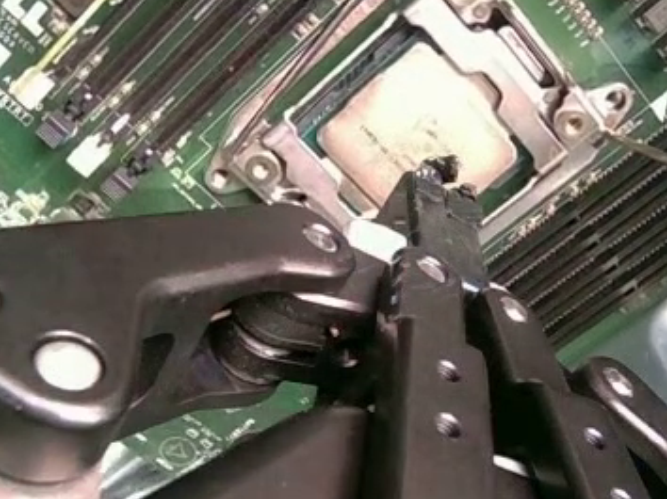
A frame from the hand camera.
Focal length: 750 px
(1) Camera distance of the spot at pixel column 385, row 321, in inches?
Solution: around 4.3 inches
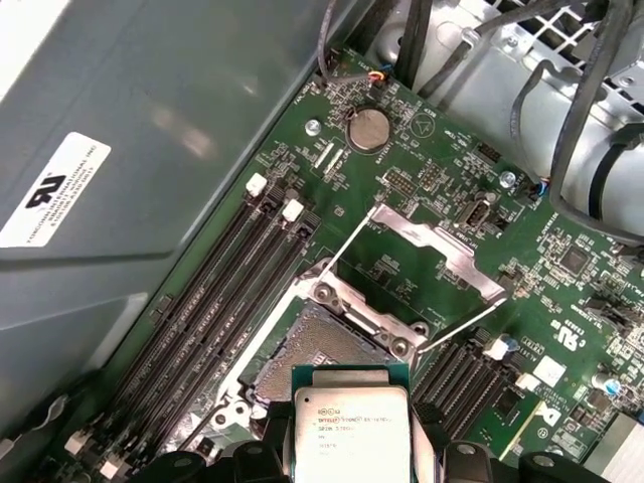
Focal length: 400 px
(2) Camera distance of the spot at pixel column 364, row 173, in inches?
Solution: around 7.8 inches
